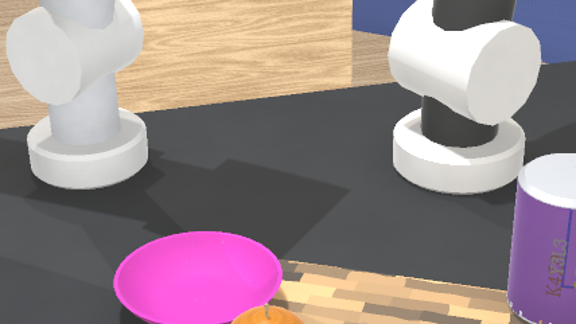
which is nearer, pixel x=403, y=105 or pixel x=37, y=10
pixel x=37, y=10
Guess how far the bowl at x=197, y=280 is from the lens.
904 mm
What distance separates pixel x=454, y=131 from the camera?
1019 mm
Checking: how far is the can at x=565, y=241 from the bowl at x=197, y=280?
279 mm
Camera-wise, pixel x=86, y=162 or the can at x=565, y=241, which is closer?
the can at x=565, y=241
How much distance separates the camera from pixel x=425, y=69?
997 mm
